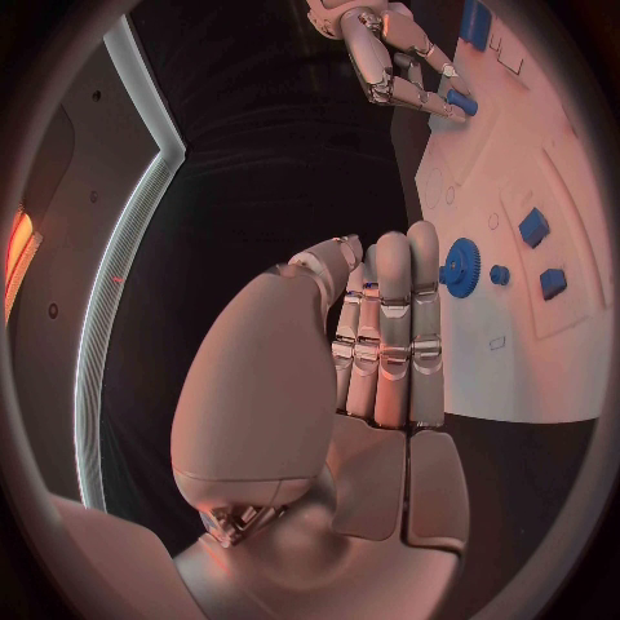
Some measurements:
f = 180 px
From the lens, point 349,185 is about 31.2 inches away.
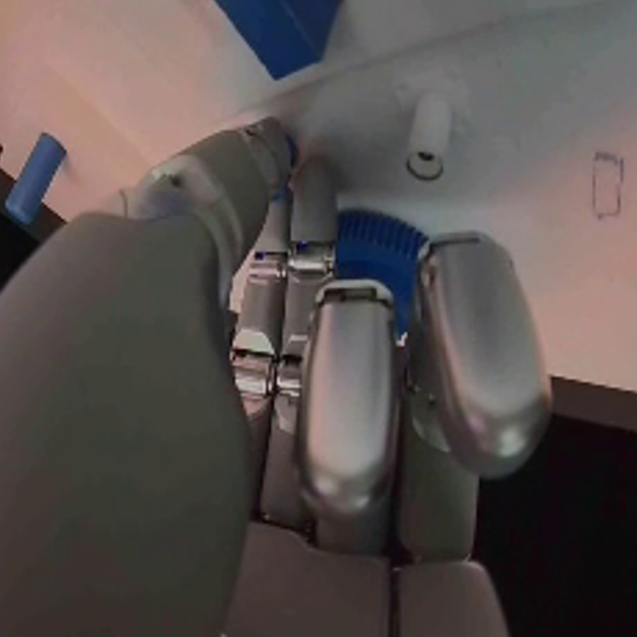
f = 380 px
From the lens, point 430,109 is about 3.4 inches away.
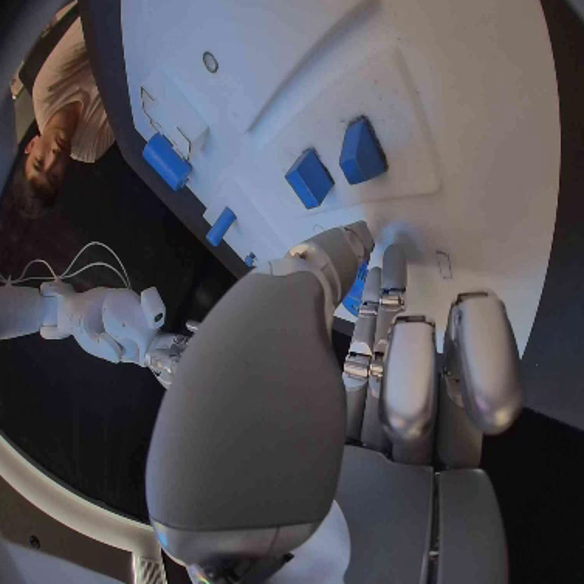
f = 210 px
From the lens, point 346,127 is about 3.3 inches away.
